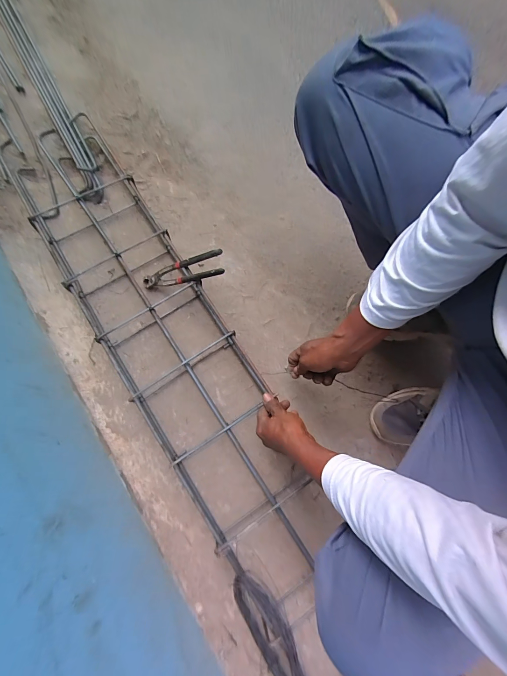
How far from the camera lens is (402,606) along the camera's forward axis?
0.292 m

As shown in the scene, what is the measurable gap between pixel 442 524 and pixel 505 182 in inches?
11.54

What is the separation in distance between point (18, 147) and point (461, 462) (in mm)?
1144

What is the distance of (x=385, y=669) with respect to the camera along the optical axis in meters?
0.276

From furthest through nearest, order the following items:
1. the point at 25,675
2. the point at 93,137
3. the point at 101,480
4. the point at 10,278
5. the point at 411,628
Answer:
the point at 93,137
the point at 10,278
the point at 101,480
the point at 411,628
the point at 25,675

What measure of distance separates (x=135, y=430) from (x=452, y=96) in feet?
2.328

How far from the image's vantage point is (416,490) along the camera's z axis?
289 mm

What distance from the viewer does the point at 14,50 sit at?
0.854 meters

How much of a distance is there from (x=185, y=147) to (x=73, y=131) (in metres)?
0.283

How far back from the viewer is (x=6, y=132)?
77.9cm

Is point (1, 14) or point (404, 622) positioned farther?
point (1, 14)

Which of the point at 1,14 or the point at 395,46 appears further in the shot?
the point at 1,14

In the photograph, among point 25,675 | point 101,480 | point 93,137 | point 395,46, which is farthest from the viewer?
point 93,137

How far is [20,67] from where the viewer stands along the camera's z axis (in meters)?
0.845

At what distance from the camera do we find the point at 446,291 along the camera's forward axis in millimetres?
378

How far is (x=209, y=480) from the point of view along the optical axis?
606mm

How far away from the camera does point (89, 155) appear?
2.527 ft

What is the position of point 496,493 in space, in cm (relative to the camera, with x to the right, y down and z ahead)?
(25.1, 16.3, 31.5)

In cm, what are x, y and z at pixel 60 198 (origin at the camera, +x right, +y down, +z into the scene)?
(-50.7, -36.1, 77.8)

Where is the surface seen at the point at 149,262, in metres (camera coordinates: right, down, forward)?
(-0.256, -0.181, 0.729)

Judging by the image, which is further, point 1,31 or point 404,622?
point 1,31

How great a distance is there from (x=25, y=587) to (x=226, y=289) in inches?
23.63

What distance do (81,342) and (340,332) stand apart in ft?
1.830
